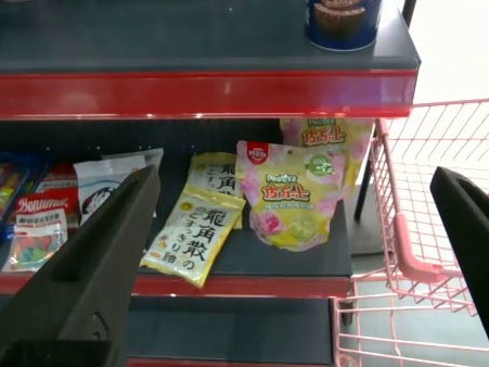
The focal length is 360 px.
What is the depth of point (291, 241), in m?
0.65
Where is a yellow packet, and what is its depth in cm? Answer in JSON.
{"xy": [187, 244], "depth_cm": 65.0}
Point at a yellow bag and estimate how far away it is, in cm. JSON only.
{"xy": [331, 134], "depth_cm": 65.2}
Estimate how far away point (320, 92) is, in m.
0.30
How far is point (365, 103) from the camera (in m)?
0.30
